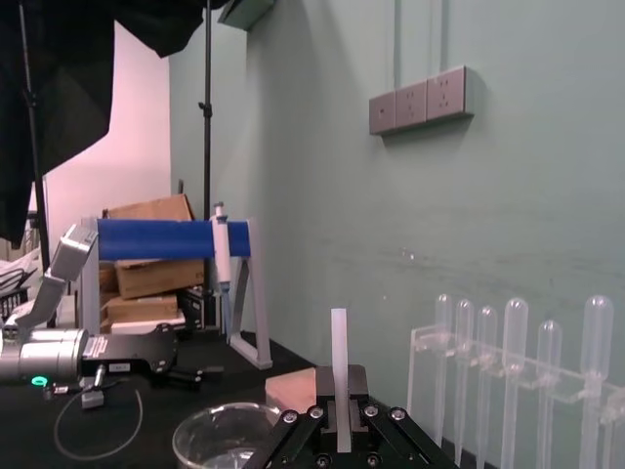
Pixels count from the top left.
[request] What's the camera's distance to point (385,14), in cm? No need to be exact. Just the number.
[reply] 91
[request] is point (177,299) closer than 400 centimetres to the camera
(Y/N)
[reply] Y.
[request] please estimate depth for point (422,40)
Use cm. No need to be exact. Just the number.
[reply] 83
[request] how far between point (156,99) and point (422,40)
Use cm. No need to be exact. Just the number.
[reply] 213
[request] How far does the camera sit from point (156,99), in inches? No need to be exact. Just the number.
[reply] 97
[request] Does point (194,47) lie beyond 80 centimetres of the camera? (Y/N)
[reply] Y.
